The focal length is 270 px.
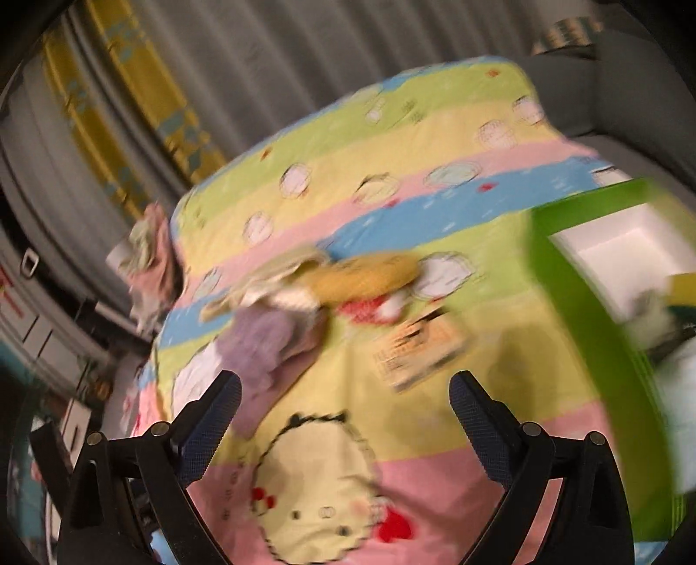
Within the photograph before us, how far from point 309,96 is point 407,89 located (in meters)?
0.460

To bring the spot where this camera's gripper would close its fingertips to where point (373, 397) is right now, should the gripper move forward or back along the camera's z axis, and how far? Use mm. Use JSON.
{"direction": "forward", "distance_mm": 93}

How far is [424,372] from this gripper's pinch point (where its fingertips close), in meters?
0.097

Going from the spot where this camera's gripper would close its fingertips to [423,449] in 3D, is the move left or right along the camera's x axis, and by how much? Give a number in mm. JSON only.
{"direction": "right", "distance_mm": 56}

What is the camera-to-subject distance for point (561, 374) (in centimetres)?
14.9

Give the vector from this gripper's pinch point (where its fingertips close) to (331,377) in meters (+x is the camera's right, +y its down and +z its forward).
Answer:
(-0.016, 0.043, 0.128)

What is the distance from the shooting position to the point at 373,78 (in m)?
0.710

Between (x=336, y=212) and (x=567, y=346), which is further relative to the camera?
(x=336, y=212)

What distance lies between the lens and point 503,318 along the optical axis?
20.9 cm

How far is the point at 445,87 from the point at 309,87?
1.768 ft

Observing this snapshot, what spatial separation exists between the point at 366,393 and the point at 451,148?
0.491 m

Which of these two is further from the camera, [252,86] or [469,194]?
[252,86]

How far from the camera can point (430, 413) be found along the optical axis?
0.188 m

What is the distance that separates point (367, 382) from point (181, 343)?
41.1cm

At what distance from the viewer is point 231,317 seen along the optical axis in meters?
0.427

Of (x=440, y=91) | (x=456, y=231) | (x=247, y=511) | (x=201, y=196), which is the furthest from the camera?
(x=201, y=196)

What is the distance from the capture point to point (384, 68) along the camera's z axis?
687mm

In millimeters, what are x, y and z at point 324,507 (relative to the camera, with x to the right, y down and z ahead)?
(-17, 167, 166)

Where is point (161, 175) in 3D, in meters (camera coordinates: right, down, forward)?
(-0.757, -0.503, 0.829)

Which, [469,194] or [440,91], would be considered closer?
[469,194]

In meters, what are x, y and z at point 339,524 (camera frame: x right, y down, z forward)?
(-0.005, 0.172, 0.149)

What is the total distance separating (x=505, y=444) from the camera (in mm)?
61

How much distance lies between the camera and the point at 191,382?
36.1 centimetres

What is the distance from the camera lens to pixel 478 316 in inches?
8.84

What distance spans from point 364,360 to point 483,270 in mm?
153

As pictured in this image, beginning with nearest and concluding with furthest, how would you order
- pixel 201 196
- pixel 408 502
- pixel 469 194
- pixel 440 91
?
pixel 408 502
pixel 469 194
pixel 440 91
pixel 201 196

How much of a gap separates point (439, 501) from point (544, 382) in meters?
0.115
